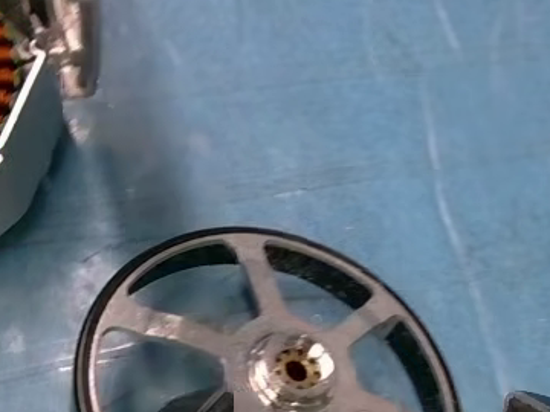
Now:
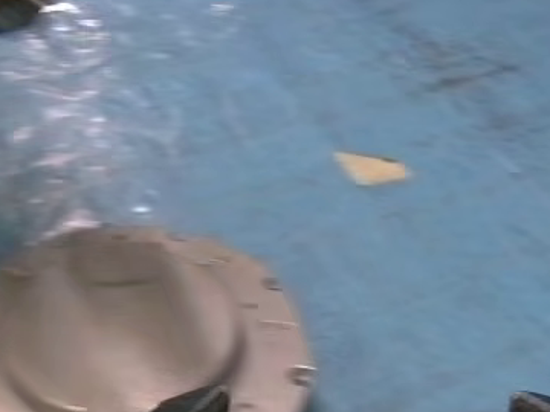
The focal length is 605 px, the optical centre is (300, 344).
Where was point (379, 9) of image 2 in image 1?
out of view
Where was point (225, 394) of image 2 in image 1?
on the gripper
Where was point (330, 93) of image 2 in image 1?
out of view
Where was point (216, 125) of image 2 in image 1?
out of view
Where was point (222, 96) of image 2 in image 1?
out of view
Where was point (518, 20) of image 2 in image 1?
out of view
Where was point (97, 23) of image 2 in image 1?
out of view
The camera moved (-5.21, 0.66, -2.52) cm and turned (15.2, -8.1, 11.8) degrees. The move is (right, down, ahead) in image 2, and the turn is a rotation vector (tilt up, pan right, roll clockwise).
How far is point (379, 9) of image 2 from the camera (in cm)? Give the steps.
In image 1: out of view, so can't triangulate
Depth ≈ 33.5 cm
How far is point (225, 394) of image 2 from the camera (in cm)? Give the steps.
In image 1: it moves with the camera, so can't triangulate
Depth ≈ 10.0 cm
